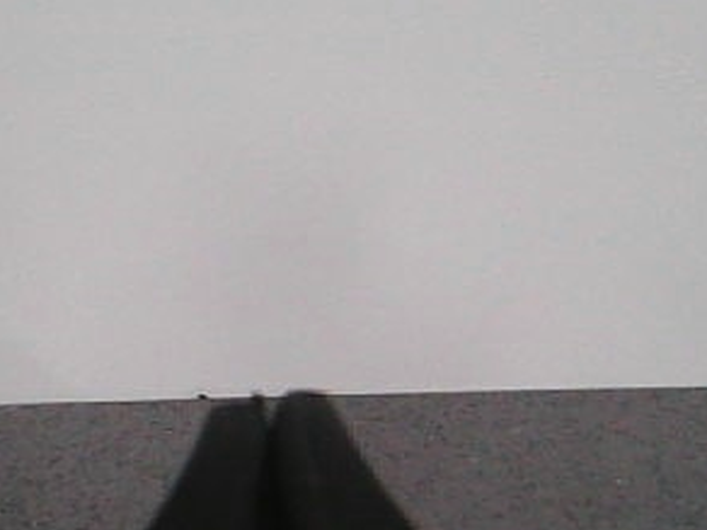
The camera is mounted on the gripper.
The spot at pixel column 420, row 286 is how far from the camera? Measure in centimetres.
about 55.2 cm
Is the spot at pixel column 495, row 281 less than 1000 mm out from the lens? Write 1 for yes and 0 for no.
1
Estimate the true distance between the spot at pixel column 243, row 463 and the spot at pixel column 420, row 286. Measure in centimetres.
about 45.6 cm
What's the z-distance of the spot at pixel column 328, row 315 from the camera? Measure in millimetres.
about 559 mm
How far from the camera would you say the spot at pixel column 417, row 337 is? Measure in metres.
about 0.563 m
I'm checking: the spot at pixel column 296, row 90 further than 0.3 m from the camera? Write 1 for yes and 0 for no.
1
